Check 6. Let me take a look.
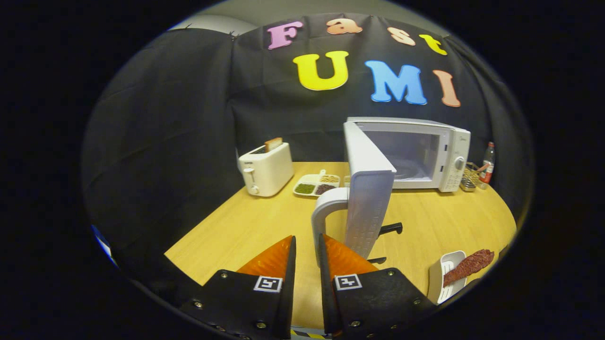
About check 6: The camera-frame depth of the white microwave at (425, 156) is 411 mm.
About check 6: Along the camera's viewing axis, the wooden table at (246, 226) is 381 mm out.
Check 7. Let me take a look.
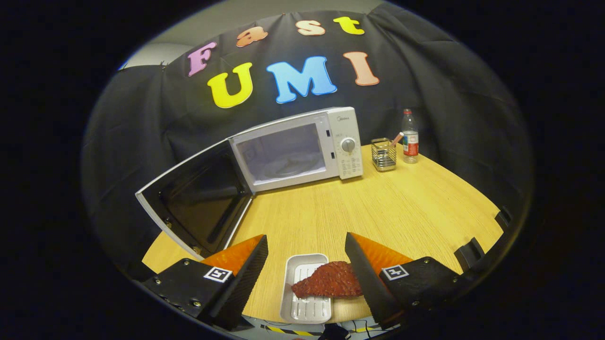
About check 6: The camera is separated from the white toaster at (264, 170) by 471 mm.
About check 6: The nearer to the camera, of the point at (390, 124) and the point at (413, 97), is the point at (390, 124).
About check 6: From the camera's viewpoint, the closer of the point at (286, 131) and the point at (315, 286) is the point at (315, 286).
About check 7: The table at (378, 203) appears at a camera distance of 334 mm.
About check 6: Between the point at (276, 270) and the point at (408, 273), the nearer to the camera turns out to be the point at (276, 270).
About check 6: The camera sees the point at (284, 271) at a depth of 82 mm.
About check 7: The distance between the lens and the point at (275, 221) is 366 mm.
